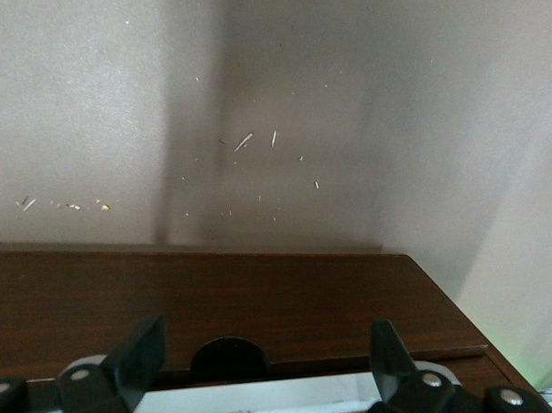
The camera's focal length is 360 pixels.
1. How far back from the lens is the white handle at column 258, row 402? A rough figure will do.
0.13 m
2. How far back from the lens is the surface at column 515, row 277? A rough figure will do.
0.37 m
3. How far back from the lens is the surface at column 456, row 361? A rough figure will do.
0.21 m
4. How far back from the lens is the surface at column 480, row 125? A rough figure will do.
0.28 m
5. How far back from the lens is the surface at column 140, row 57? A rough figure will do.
0.21 m
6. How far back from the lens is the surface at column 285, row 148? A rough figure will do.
0.25 m
